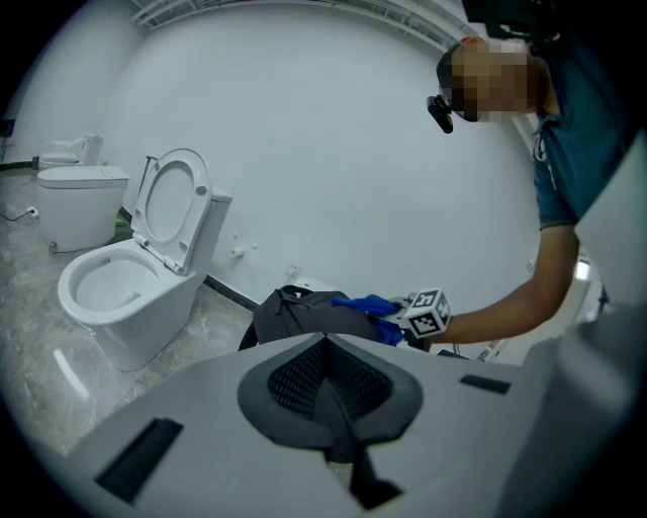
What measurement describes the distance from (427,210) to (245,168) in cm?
112.4

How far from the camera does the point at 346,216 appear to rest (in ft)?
2.75

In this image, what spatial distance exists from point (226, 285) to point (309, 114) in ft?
4.00

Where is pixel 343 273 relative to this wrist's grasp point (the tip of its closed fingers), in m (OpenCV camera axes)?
(0.113, 0.047, 0.819)

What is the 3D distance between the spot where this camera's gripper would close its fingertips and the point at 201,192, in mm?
564

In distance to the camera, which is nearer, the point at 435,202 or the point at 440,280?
the point at 435,202

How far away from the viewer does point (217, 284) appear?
3.194ft

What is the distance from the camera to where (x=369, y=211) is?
32.65 inches

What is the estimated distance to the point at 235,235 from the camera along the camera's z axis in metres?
0.88

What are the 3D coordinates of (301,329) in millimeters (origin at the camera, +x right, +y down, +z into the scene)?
(-41, 136, 271)

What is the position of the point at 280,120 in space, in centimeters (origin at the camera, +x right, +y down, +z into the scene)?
(-24.7, -78.7, 69.2)

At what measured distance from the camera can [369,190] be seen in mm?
799

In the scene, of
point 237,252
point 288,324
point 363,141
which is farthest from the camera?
point 237,252

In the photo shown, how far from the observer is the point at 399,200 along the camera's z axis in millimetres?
809

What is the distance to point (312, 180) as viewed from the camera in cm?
78.9

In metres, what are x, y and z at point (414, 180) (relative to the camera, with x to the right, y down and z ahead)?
(0.543, -0.456, 0.775)

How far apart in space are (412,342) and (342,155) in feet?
2.92

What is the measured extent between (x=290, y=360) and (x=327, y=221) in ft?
2.69

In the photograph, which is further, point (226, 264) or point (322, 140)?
point (226, 264)

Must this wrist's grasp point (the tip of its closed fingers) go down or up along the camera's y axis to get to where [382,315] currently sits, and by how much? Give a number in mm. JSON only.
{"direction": "down", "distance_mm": 91}

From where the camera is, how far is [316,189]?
0.80 meters

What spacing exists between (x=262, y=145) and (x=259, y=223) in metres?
0.46

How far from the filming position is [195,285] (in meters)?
0.57

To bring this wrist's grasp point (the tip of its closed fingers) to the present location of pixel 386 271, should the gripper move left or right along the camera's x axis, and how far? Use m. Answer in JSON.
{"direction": "right", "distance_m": 0.390}

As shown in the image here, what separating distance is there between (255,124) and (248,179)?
34.5 cm

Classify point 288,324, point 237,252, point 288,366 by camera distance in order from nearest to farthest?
1. point 288,366
2. point 288,324
3. point 237,252

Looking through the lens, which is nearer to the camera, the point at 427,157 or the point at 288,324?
the point at 288,324
